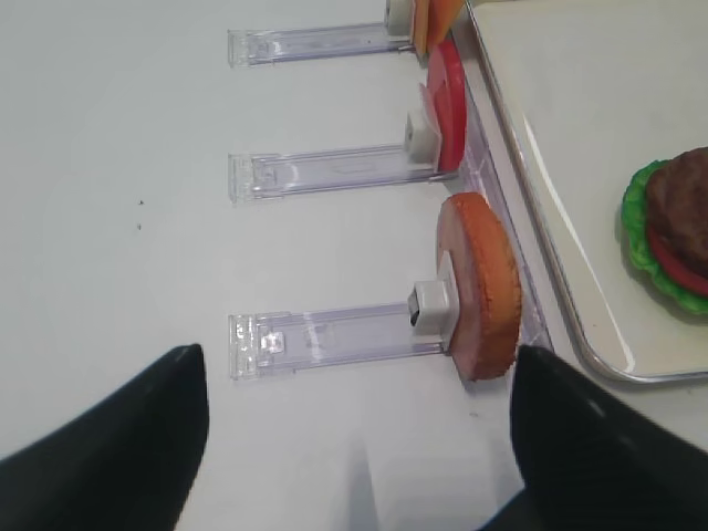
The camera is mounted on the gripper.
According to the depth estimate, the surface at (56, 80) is 468 mm from the camera.
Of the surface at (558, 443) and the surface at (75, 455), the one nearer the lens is the surface at (75, 455).
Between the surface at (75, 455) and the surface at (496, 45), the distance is 451 mm.
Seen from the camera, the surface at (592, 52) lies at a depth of 441 mm.
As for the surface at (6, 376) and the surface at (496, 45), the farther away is the surface at (496, 45).
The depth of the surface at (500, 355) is 264 mm.
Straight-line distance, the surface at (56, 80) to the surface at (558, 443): 503 mm.
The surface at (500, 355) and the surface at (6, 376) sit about 295 mm from each other.
